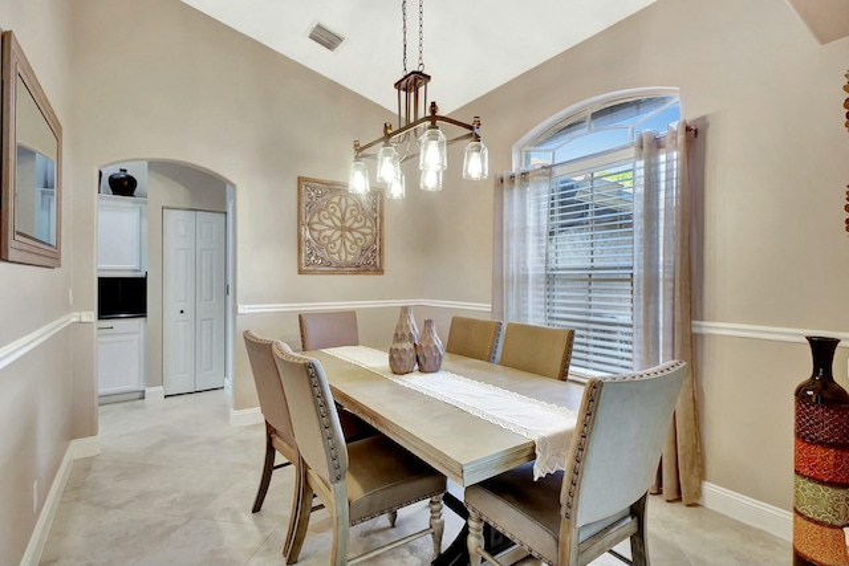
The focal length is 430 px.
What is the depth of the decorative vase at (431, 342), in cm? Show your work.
Opposite edges: (426, 319), (432, 373)
Real span ≈ 28.2 cm
Apparent span = √((432 - 426)² + (373 - 319)²) = 54 px
Distance = focal length · real span / apparent span = 430 · 28.2 / 54 = 224.6 cm
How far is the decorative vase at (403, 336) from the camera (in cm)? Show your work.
Opposite edges: (407, 306), (401, 374)
Real span ≈ 35.9 cm
Apparent span = √((407 - 401)² + (374 - 306)²) = 68 px
Distance = focal length · real span / apparent span = 430 · 35.9 / 68 = 227.0 cm
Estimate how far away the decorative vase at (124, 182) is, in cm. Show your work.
Opposite edges: (108, 182), (137, 182)
Real span ≈ 30.8 cm
Apparent span = 137 - 108 = 29 px
Distance = focal length · real span / apparent span = 430 · 30.8 / 29 = 456.7 cm
